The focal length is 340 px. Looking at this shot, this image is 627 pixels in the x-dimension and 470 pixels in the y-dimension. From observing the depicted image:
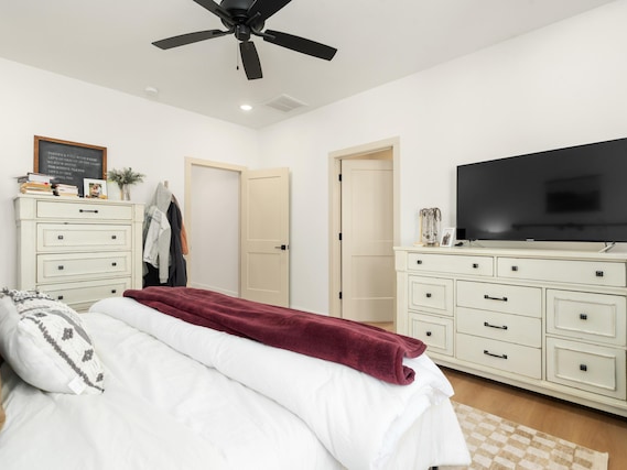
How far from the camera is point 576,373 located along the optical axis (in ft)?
6.73

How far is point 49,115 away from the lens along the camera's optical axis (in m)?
3.29

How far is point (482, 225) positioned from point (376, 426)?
90.2 inches

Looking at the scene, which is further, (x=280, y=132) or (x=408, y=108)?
(x=280, y=132)

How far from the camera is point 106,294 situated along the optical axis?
318 centimetres

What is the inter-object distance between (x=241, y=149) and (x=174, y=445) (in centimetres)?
457

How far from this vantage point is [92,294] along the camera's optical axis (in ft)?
10.1

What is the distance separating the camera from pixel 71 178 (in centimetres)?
340

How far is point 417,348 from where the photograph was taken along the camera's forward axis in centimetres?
118

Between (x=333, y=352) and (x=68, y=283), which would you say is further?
(x=68, y=283)

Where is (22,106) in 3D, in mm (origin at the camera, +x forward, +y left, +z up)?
(3153, 2701, 1197)

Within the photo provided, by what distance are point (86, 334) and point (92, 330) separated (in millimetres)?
553

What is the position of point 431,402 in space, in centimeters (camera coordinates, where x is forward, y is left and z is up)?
(115, -40, -58)

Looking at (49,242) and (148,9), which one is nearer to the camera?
(148,9)

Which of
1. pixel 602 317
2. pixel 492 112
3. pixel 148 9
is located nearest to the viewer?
pixel 602 317

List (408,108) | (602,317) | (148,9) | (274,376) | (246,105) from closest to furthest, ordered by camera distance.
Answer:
(274,376)
(602,317)
(148,9)
(408,108)
(246,105)

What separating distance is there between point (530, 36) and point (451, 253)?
1.82 meters

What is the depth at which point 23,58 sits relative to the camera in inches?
121

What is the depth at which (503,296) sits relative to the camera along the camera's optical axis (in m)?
2.34

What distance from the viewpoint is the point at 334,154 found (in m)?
4.07

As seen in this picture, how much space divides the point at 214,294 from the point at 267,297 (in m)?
2.76

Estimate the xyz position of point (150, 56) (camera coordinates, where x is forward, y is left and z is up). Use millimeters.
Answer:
(3022, 1456, 1593)

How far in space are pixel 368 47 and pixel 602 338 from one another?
2.68 metres
